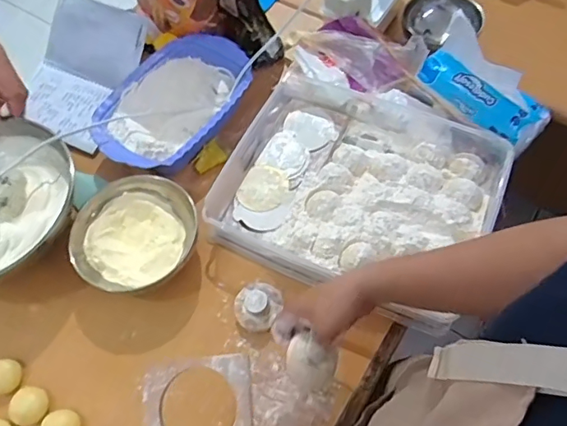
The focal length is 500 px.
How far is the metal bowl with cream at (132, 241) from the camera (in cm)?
69.8
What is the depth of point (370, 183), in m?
0.691
